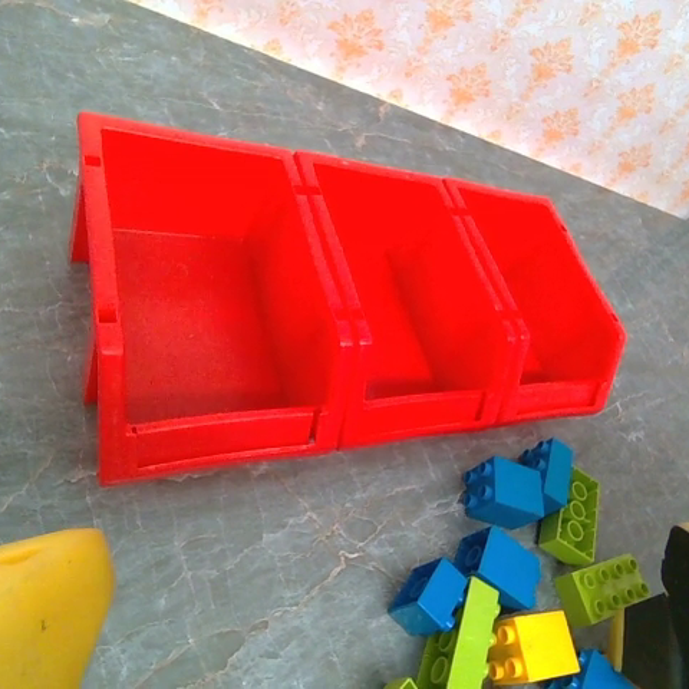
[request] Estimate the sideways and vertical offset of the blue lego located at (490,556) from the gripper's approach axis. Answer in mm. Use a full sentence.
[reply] The alignment correction needed for the blue lego located at (490,556) in gripper coordinates is 62 mm to the right and 177 mm down.
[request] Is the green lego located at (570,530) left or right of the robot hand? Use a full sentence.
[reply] Relative to my fingers, the green lego located at (570,530) is on my right.
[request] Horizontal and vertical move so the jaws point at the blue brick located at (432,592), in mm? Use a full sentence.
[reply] Aiming the tool tip at the blue brick located at (432,592) without moving forward requires 26 mm to the right and 172 mm down.
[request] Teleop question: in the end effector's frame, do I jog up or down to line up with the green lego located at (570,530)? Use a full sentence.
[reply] For pointing at the green lego located at (570,530), the required vertical shift in the tool frame is down.
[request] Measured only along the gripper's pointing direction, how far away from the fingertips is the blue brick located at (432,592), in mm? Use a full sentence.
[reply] Only counting the approach direction, the blue brick located at (432,592) is forward of the fingertip plane by 140 mm.
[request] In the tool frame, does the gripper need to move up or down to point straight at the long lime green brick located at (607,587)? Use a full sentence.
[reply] For pointing at the long lime green brick located at (607,587), the required vertical shift in the gripper frame is down.
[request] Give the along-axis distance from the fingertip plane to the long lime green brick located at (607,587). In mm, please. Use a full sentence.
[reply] The fingertips would come level with the long lime green brick located at (607,587) after a forward move of 195 mm.
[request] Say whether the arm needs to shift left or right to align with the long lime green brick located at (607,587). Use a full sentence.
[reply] Relative to my fingers, the long lime green brick located at (607,587) is on my right.
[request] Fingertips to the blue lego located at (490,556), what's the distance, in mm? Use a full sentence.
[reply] Right now, the blue lego located at (490,556) is 253 mm from the gripper tips.
